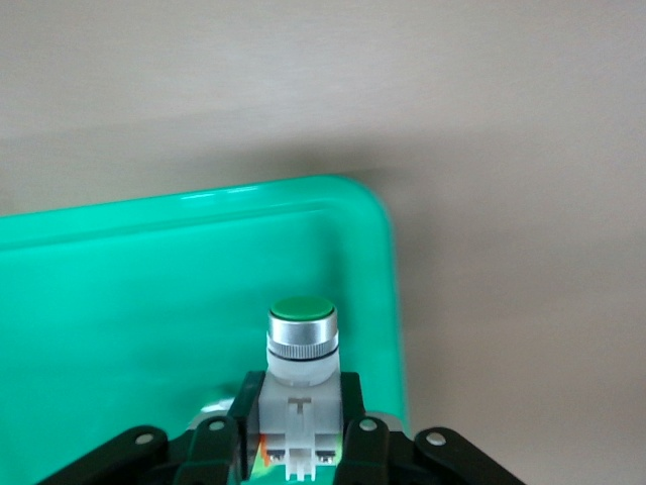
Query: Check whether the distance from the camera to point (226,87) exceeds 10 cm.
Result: Yes
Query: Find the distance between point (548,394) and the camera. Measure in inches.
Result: 11.7 in
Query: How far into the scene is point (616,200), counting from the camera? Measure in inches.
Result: 9.9 in
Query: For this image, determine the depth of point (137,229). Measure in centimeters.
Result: 24.4 cm
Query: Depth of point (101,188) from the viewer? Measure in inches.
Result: 9.3 in
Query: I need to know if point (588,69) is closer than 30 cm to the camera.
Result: Yes
